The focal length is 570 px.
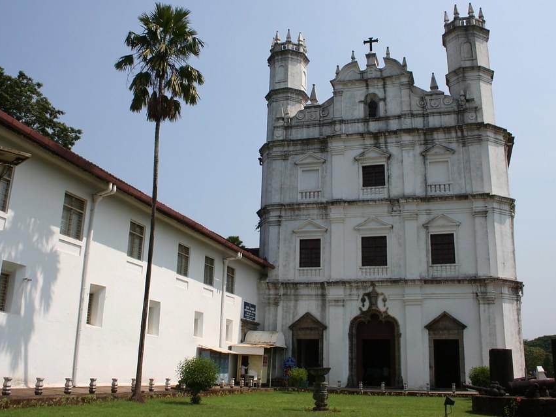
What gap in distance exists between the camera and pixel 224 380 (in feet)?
80.0

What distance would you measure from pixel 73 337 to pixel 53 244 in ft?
9.01

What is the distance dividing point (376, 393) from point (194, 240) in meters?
10.1

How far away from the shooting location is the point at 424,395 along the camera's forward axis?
24.0m

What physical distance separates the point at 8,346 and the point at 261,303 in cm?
1694

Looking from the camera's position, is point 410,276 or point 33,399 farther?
point 410,276

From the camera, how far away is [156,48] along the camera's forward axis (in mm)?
16949

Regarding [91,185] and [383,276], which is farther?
[383,276]

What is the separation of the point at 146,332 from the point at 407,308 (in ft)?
43.2

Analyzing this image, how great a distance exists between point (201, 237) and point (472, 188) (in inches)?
544

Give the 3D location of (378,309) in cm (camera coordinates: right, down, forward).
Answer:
(487, 492, 2768)

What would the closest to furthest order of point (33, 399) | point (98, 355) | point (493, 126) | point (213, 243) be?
point (33, 399), point (98, 355), point (213, 243), point (493, 126)

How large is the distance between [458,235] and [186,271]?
13474mm

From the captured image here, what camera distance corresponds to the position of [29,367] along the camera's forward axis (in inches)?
561

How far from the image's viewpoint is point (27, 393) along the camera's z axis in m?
12.8

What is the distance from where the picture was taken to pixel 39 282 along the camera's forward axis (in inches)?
582

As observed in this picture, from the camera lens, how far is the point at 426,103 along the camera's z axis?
30.0 meters

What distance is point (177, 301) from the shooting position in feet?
70.8

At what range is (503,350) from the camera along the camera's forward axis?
16959mm

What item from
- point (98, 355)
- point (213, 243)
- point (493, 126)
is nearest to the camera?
point (98, 355)

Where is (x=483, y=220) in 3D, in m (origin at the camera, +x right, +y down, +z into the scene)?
(9.87, 0.56, 27.40)

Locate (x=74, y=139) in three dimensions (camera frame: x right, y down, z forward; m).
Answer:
(-11.77, -3.99, 32.50)
